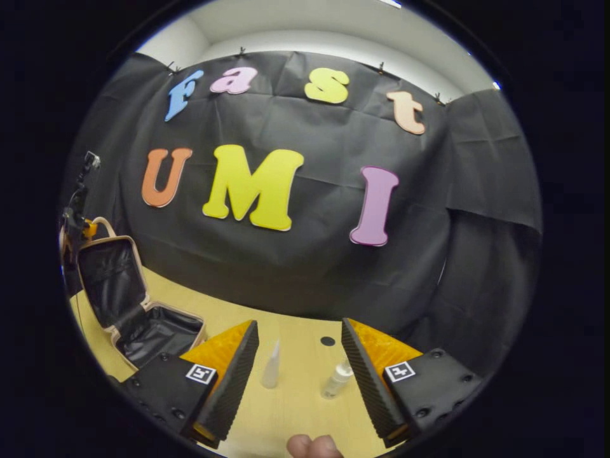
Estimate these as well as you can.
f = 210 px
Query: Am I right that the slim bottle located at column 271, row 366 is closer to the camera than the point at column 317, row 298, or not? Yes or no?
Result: yes
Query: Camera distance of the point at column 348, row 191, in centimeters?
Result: It's about 72.1 centimeters away.
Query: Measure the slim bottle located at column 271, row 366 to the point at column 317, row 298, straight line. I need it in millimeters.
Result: Just about 454 millimeters.
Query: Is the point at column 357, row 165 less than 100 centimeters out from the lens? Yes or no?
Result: yes
